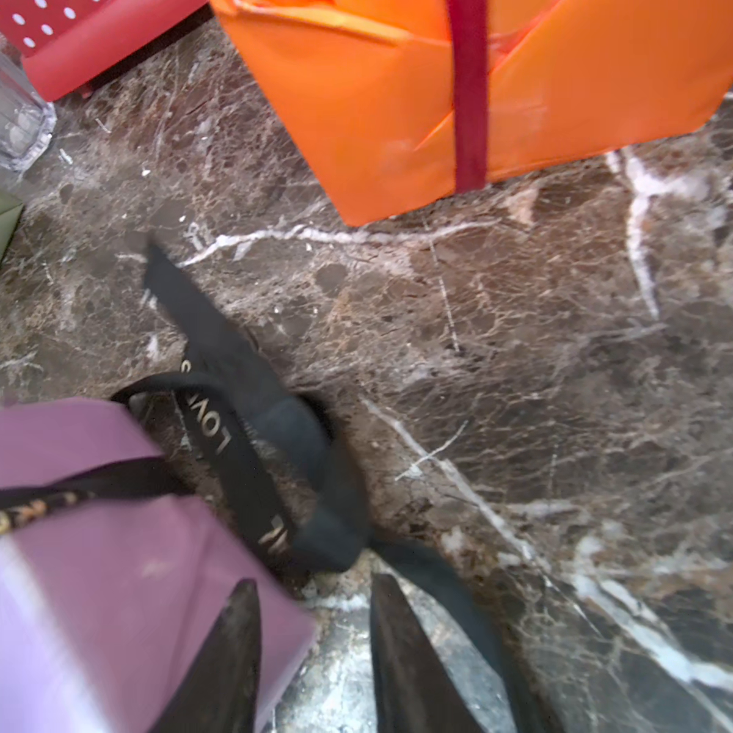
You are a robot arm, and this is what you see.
hmm, the lilac box near (57, 632)... left of my hand or right?
left
What translation, sideways and vertical only, points the jaws at the orange gift box near (607, 74)?
0.085 metres to the right, 0.105 metres up
To aim straight at the lilac box near (57, 632), how far up or down in the end effector's frame should the gripper travel?
0.018 metres down
Let me know the depth of the lilac box near (57, 632).
0.106 metres
Distance the end effector must still advance to draw even with the orange gift box near (607, 74)?
0.082 metres
